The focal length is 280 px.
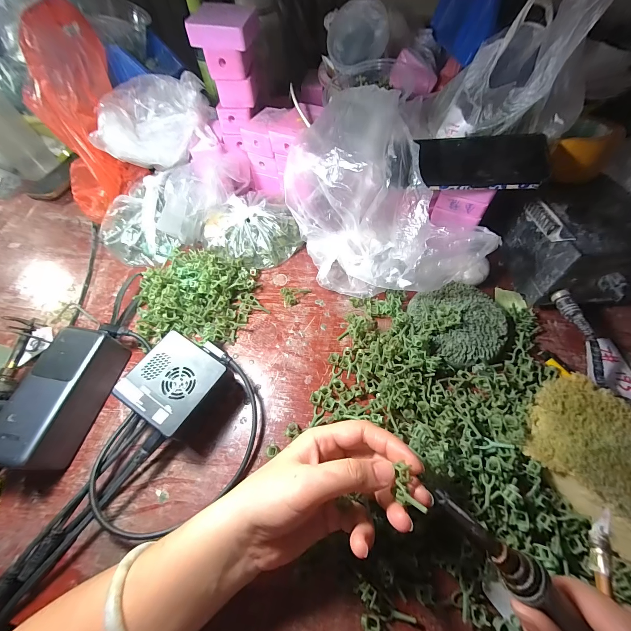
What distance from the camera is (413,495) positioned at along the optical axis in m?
0.18

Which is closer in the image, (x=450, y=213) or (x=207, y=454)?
(x=207, y=454)

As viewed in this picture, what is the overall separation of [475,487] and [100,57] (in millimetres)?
668

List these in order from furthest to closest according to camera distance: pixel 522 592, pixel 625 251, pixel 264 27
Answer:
1. pixel 264 27
2. pixel 625 251
3. pixel 522 592

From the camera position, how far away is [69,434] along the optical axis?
0.878 ft

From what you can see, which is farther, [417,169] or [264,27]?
[264,27]

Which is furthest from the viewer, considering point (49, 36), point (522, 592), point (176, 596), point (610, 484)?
point (49, 36)

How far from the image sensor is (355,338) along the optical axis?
32.4 centimetres

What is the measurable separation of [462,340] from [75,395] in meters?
0.39

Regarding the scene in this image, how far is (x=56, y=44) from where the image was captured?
332mm

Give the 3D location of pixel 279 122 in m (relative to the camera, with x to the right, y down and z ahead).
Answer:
(-0.046, -0.247, 0.360)

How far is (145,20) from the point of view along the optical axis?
0.46 m

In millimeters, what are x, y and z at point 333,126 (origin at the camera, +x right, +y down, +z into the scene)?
(18, -192, 285)

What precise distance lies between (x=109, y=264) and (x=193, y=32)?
312 mm

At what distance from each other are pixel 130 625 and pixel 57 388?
7.88 inches

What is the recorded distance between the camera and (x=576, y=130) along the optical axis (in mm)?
349

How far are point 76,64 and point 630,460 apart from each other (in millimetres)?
697

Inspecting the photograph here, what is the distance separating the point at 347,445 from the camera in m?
0.21

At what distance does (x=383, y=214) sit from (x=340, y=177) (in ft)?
0.20

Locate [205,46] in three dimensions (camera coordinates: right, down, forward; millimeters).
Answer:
(-131, -318, 332)

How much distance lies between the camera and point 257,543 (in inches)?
7.26

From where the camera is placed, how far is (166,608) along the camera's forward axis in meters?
0.17

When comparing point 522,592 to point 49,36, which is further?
point 49,36
